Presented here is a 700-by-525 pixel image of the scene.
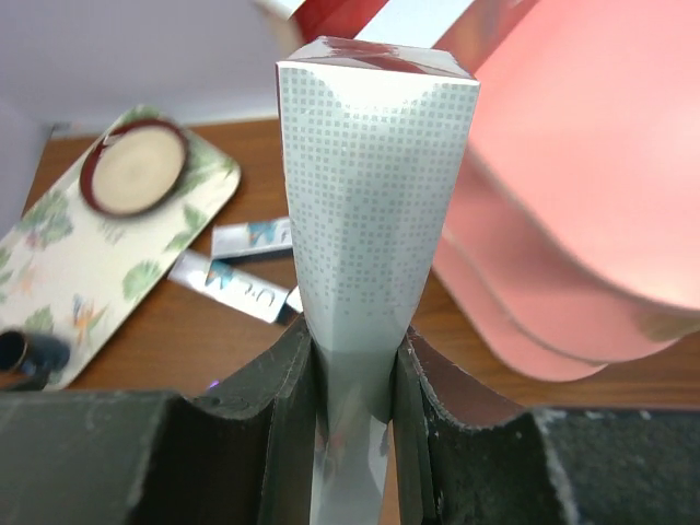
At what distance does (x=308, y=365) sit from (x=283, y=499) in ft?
0.113

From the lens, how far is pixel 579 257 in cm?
21.5

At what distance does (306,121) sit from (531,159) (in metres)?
0.196

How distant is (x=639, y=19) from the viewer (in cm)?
25.4

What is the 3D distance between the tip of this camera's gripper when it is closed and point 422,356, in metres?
0.051

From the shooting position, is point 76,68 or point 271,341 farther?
point 76,68

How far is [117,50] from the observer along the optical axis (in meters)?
0.678

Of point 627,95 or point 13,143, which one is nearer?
point 627,95

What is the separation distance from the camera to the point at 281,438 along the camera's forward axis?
2.66 inches

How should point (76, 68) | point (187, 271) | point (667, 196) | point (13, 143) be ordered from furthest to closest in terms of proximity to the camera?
point (13, 143), point (76, 68), point (187, 271), point (667, 196)

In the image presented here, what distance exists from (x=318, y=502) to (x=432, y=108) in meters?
0.128

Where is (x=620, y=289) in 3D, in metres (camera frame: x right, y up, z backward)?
(0.128, -0.010, -0.208)

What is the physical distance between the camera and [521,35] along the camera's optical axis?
26.8 centimetres

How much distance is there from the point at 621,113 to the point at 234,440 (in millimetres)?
270

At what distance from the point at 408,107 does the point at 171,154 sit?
762 mm

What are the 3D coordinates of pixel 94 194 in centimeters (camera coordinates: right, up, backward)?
(-45.8, 13.0, -73.8)

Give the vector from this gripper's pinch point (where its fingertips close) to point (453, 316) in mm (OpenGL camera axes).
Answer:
(128, -46, -428)

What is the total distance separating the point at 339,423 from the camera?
0.411ft

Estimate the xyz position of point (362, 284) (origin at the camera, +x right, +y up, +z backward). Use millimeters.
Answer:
(1, -3, -95)

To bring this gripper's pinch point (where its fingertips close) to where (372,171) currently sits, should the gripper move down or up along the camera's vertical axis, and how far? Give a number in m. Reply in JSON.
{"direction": "up", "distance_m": 0.036}

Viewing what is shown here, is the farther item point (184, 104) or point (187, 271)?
point (184, 104)

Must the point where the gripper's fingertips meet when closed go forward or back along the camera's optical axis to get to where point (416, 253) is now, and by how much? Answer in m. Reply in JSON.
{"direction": "back", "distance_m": 0.057}

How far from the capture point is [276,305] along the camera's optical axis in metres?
0.584

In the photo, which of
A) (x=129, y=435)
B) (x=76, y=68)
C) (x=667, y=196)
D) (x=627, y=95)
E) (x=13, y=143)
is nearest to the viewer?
(x=129, y=435)

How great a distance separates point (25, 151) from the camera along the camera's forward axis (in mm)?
829

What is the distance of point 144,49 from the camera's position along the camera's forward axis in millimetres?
672

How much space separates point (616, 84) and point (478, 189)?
7.12 inches
